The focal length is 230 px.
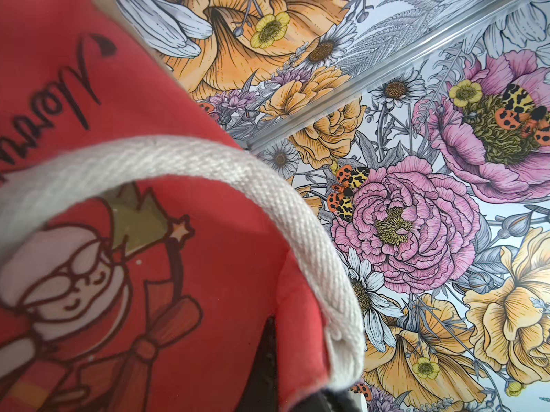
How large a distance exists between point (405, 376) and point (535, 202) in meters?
0.543

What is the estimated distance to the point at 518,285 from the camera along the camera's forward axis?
0.534 meters

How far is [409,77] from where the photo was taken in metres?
0.573

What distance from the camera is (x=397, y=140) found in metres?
0.604

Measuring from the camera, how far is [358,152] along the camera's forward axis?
2.128ft

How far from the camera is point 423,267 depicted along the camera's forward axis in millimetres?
617

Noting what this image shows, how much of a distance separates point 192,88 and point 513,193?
72.2 centimetres

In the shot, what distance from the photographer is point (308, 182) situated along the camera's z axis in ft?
2.359

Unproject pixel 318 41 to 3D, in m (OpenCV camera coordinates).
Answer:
(0.077, -0.274, 0.399)

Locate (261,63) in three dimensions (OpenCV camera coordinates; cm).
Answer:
(-2.3, -23.5, 40.1)

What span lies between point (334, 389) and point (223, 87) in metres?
0.455

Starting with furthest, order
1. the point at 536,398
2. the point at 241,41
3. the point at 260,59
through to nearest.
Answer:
1. the point at 536,398
2. the point at 260,59
3. the point at 241,41

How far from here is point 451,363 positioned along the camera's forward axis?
616 mm

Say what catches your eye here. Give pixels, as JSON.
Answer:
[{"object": "white rope handle", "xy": [281, 199]}]

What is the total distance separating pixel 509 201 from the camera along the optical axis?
20.56 inches

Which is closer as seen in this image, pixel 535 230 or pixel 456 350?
pixel 535 230

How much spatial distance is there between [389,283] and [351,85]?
1.733 feet

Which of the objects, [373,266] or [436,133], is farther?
[373,266]
